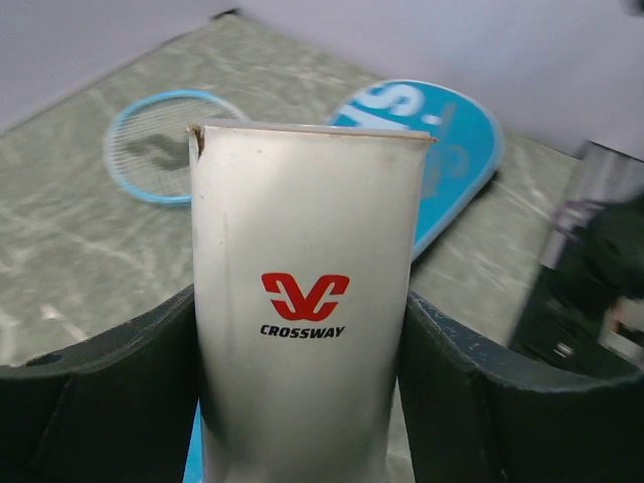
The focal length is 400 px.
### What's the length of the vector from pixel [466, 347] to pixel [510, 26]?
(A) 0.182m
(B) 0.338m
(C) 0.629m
C

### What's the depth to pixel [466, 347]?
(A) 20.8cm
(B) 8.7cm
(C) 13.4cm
B

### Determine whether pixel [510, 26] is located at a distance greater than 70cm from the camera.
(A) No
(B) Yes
A

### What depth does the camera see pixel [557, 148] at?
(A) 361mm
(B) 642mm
B

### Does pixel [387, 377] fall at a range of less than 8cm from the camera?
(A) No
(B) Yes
A

